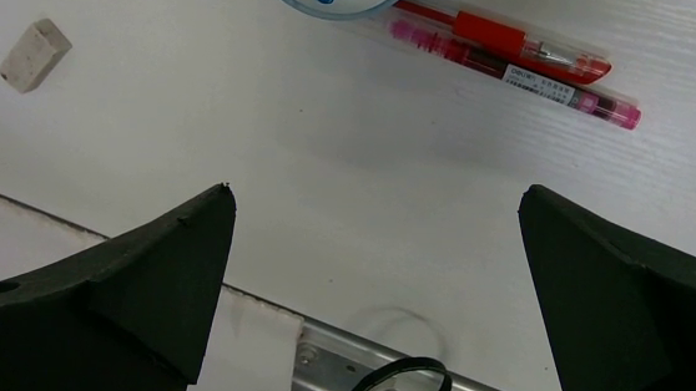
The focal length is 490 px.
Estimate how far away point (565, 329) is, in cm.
11.4
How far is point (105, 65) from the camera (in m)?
0.285
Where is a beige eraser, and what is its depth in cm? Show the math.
Position in the image: (43, 44)
Edge pixels: (18, 42), (50, 69)
Span in the image = sqrt((50 - 18)**2 + (69 - 42)**2) = 42 px
Actual span ~ 2.3 cm
Distance = focal length * actual span / span in the image = 490 * 2.3 / 42 = 26.8 cm
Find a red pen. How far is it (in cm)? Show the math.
Position in the image: (566, 62)
Edge pixels: (497, 54), (506, 25)
Span in the image = sqrt((506 - 497)**2 + (54 - 25)**2) = 30 px
Actual span ~ 1.2 cm
Distance = focal length * actual span / span in the image = 490 * 1.2 / 30 = 19.6 cm
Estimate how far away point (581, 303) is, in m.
0.104
